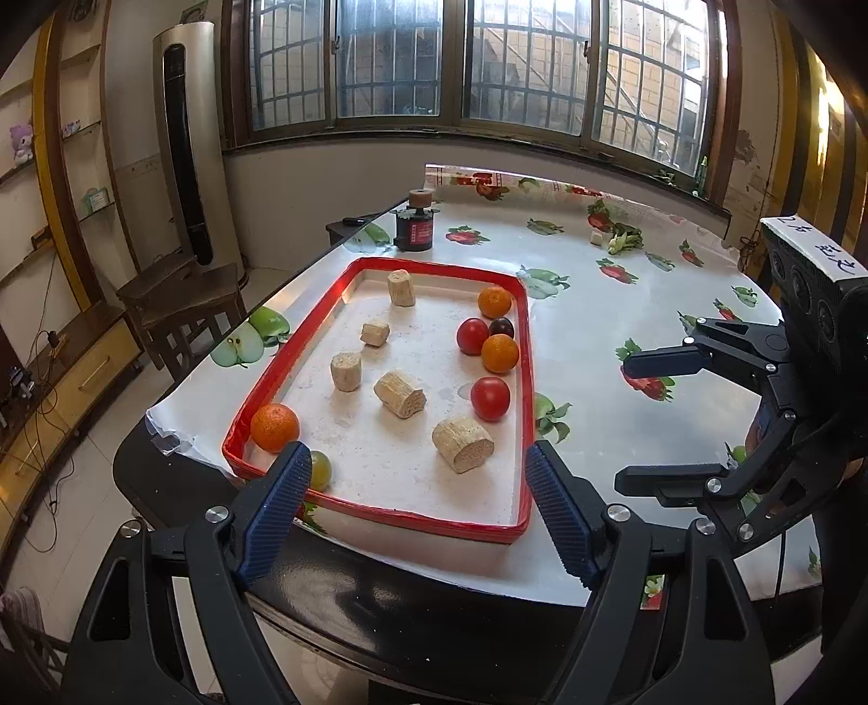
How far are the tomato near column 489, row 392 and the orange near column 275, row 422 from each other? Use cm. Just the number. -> 15.7
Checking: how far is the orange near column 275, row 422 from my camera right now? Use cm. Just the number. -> 21.2
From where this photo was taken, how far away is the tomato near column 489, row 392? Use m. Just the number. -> 0.248
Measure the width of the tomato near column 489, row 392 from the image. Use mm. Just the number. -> 31
